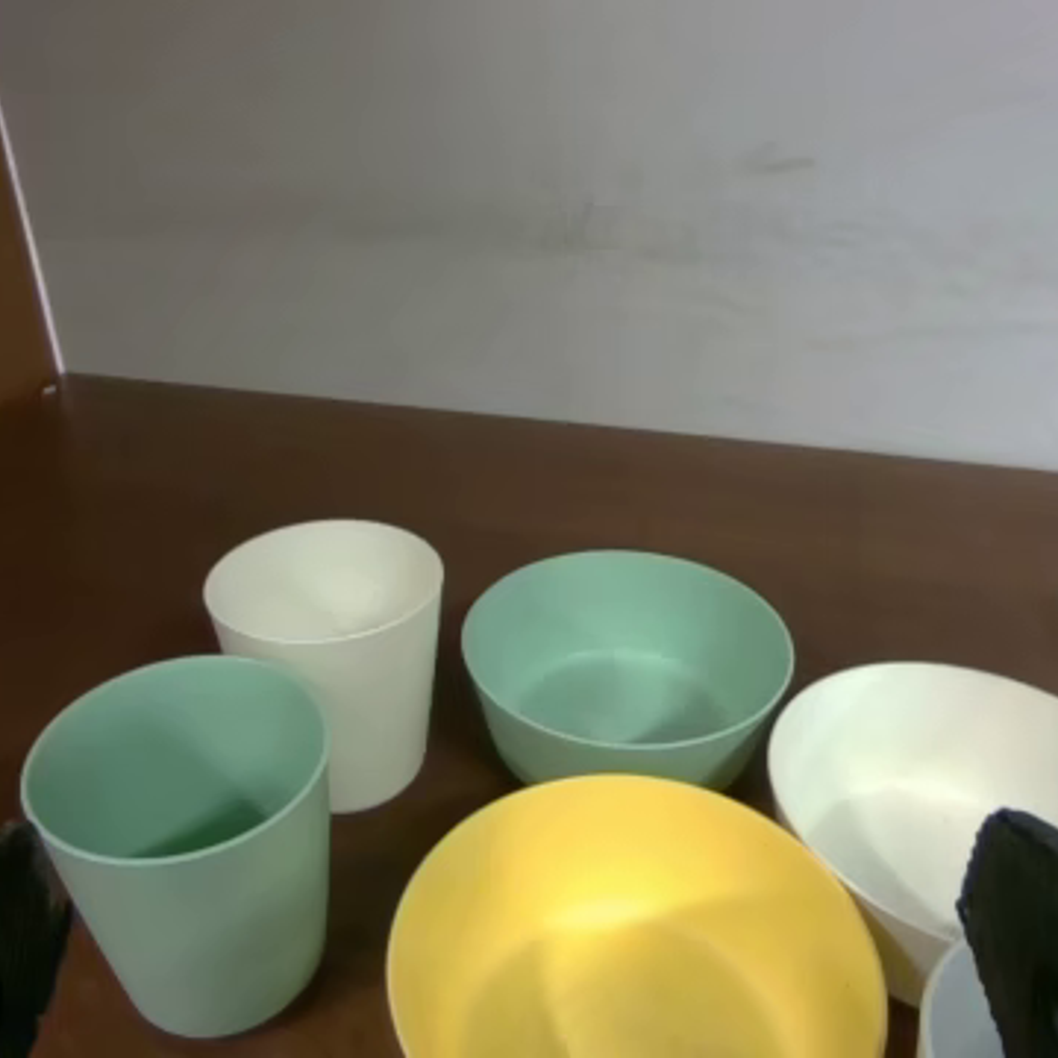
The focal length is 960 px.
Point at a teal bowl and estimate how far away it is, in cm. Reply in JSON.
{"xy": [627, 650], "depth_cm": 40.9}
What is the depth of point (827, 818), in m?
0.33
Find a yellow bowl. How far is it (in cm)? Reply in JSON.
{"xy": [627, 927], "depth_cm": 28.7}
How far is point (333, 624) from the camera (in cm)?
36.1
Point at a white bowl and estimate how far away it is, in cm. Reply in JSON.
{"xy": [915, 747], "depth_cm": 34.1}
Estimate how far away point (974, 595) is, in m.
0.46
